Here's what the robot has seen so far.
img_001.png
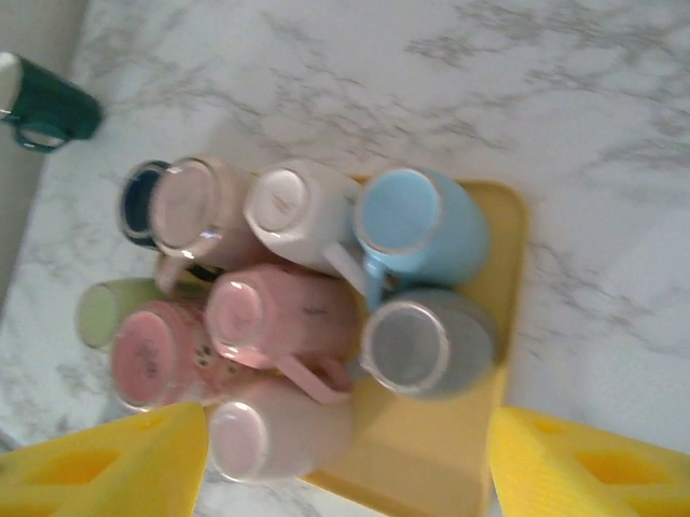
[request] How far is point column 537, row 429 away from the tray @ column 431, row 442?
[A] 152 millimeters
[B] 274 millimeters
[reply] B
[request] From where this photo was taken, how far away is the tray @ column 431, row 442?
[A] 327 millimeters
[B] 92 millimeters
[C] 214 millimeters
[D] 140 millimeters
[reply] A
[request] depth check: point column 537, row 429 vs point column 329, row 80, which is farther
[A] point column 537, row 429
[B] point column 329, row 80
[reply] B
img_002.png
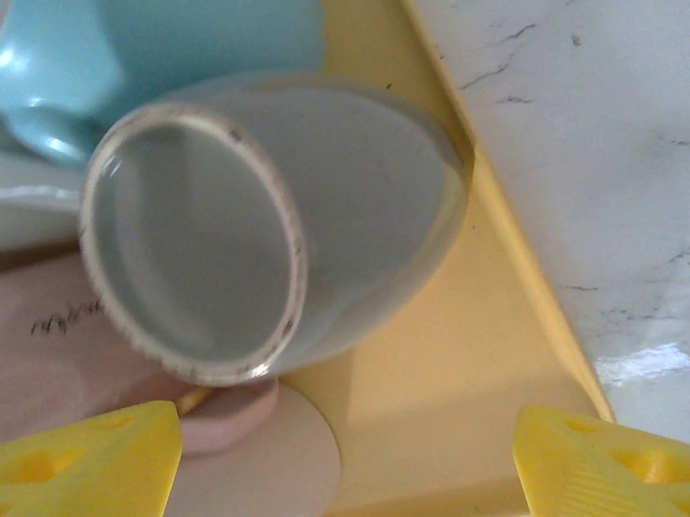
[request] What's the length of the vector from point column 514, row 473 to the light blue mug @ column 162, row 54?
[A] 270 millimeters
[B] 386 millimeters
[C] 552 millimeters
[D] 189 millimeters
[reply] D
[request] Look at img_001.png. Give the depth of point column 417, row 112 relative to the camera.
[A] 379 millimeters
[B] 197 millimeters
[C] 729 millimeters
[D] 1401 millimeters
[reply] A
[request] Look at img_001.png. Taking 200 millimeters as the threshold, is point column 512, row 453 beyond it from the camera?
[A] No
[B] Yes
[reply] A
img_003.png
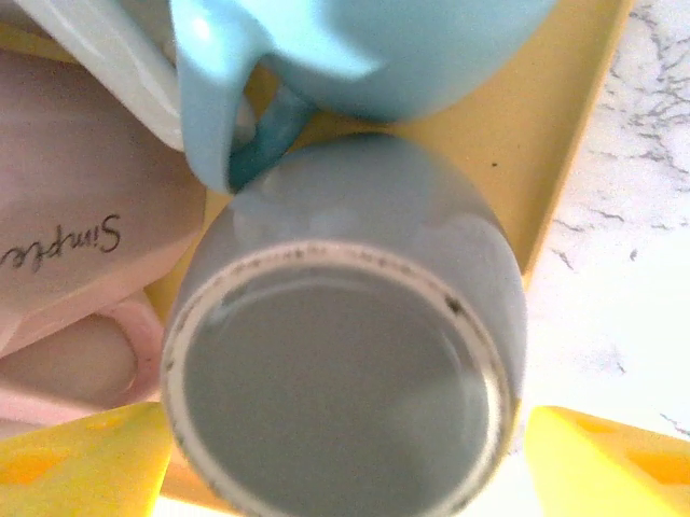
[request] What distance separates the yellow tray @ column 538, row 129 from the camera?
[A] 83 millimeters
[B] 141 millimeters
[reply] B
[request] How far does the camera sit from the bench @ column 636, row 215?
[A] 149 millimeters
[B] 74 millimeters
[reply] A
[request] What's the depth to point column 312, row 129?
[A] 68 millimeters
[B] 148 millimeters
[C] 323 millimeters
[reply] B
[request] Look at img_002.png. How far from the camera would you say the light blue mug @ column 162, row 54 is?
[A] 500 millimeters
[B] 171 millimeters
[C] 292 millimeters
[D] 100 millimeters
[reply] D
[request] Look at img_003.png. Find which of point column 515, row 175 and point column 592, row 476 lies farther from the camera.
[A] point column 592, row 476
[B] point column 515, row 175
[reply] B
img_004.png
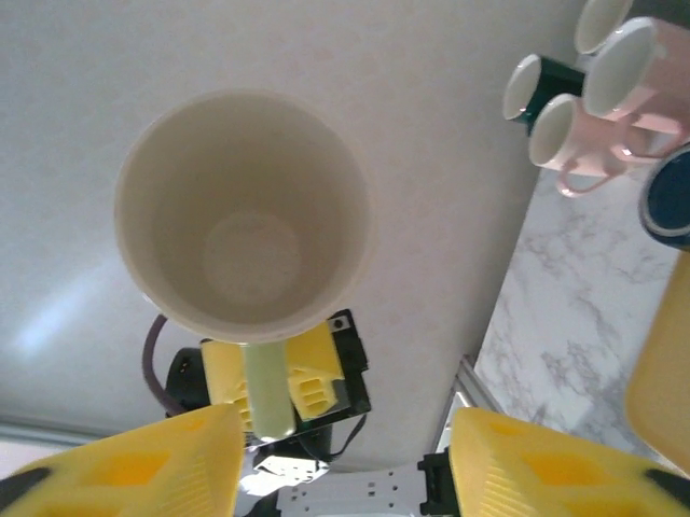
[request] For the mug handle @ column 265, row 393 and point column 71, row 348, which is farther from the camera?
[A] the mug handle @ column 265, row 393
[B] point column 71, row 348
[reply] B
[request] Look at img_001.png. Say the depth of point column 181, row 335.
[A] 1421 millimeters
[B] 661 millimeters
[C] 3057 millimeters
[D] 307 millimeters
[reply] D
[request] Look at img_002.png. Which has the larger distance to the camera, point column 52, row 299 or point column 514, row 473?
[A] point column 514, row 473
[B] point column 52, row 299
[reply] A
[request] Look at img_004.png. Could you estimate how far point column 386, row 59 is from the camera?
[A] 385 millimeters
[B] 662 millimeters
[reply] B
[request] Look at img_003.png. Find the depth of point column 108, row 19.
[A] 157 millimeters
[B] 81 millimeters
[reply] B
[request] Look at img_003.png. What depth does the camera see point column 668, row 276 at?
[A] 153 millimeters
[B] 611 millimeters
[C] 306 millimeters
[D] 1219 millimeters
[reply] A
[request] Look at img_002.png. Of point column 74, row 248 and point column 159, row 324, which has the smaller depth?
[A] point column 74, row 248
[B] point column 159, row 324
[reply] B
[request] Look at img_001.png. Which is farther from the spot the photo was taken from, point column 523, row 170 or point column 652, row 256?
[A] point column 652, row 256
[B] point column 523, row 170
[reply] B
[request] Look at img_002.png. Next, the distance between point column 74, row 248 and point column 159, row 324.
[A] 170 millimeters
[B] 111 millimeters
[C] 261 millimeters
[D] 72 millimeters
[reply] B
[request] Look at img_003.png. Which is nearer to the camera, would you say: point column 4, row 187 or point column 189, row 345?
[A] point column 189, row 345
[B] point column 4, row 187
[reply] A
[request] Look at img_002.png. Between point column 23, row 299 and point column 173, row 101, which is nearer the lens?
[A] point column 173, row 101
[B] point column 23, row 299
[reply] A
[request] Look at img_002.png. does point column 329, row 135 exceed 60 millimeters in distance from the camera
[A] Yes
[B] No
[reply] A
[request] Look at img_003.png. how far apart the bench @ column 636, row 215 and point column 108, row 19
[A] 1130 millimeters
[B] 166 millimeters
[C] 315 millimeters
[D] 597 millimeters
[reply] B
